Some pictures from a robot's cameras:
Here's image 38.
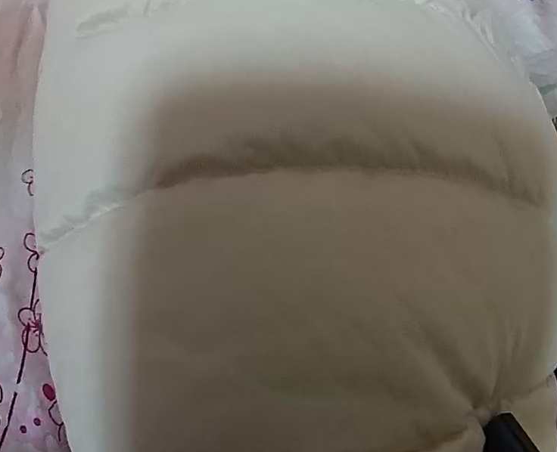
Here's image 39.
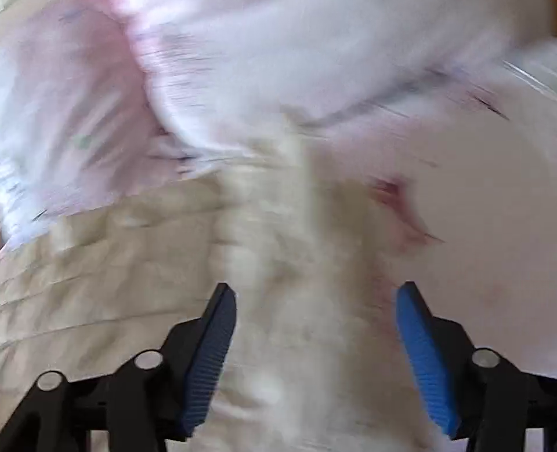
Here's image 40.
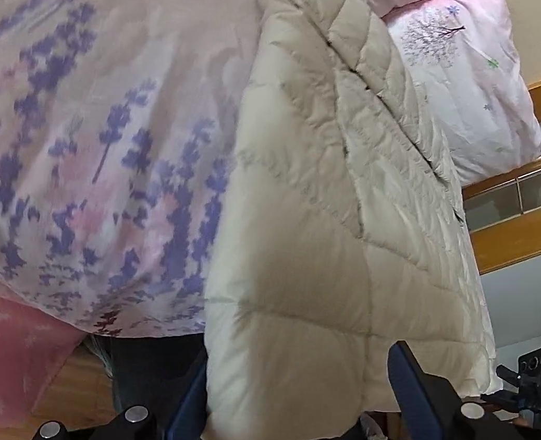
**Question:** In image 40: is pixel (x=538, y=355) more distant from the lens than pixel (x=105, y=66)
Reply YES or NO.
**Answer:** YES

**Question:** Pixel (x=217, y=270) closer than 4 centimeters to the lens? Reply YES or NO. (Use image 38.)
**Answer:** NO

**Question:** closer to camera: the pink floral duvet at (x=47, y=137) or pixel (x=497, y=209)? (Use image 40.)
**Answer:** pink floral duvet at (x=47, y=137)

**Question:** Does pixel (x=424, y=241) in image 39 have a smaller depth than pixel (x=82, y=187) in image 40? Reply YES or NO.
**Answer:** NO

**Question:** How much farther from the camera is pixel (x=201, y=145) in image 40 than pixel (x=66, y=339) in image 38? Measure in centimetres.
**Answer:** 3.7

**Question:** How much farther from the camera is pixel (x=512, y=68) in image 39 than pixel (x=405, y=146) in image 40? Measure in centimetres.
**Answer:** 10.0

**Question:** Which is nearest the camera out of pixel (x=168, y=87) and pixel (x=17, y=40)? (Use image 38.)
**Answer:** pixel (x=168, y=87)

